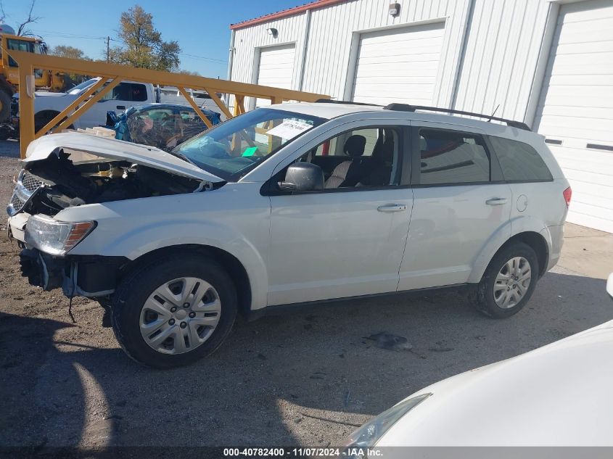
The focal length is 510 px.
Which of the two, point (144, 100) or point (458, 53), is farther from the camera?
point (144, 100)

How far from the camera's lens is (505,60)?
9.53 metres

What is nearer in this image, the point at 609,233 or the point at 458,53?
the point at 609,233

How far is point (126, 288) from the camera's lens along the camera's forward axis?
3.09m

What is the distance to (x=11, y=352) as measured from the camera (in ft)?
11.1

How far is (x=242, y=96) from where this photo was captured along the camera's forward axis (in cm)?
841

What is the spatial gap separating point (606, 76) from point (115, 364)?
8.51 meters

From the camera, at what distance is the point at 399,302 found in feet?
16.4

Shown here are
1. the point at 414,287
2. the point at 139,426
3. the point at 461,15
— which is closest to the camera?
the point at 139,426

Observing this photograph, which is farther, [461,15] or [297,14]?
[297,14]

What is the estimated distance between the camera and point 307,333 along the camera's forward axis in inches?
162

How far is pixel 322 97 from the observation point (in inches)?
356

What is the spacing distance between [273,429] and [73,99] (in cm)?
1423

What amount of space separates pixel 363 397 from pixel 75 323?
2.24m

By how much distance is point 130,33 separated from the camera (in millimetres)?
47375

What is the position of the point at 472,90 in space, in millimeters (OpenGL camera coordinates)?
(3308, 2774, -10156)

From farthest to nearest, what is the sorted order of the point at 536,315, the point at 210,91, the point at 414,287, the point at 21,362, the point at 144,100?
the point at 144,100, the point at 210,91, the point at 536,315, the point at 414,287, the point at 21,362

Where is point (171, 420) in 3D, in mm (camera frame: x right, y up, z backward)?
(-753, -1069, -2846)

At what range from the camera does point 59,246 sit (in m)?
3.02

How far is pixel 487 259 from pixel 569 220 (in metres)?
5.67

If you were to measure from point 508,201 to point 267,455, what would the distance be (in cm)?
300

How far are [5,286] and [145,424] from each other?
7.91 ft

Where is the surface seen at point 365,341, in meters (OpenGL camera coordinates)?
(0.47, -0.89, -4.05)
